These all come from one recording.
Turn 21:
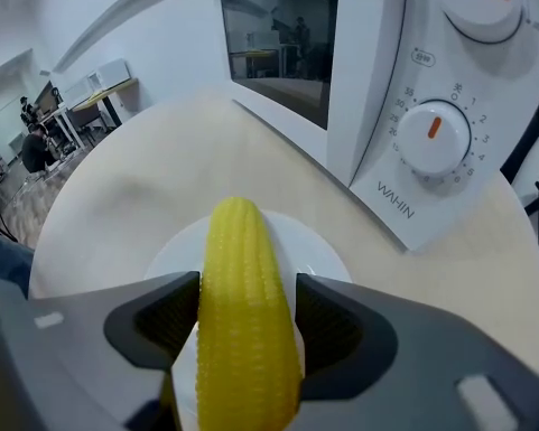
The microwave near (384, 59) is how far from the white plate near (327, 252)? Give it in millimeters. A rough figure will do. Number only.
132
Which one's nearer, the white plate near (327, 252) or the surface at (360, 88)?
surface at (360, 88)
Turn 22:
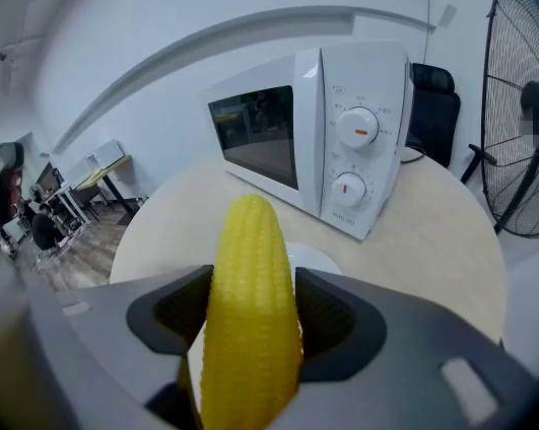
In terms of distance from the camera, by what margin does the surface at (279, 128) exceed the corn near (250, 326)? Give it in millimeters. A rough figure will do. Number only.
147
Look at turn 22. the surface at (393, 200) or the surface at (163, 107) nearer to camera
surface at (393, 200)
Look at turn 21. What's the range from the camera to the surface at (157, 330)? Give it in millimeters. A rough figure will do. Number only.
53
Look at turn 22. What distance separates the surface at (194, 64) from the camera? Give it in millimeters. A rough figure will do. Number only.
750
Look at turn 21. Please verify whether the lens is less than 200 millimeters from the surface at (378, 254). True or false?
True
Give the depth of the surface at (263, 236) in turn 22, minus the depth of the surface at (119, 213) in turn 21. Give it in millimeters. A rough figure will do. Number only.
-60
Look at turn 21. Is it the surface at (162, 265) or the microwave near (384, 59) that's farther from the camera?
surface at (162, 265)
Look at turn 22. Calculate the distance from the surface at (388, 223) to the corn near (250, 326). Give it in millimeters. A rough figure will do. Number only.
295
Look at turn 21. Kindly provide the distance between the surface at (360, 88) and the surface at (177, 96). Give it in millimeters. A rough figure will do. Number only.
553
